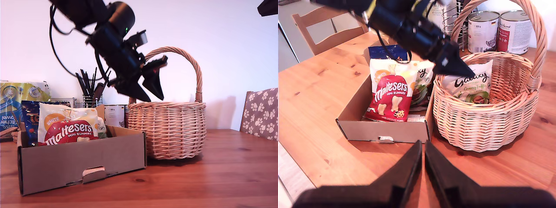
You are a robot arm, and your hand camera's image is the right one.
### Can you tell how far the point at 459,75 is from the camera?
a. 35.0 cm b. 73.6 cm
a. 35.0 cm

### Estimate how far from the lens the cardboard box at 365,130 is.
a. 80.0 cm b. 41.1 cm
b. 41.1 cm

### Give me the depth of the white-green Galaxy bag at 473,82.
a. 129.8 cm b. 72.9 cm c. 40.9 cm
c. 40.9 cm

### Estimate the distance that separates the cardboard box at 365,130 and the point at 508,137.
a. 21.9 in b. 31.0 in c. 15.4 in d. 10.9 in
d. 10.9 in

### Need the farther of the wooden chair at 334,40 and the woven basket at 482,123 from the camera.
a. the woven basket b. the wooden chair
b. the wooden chair

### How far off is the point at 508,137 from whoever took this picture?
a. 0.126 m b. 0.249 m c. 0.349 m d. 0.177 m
c. 0.349 m

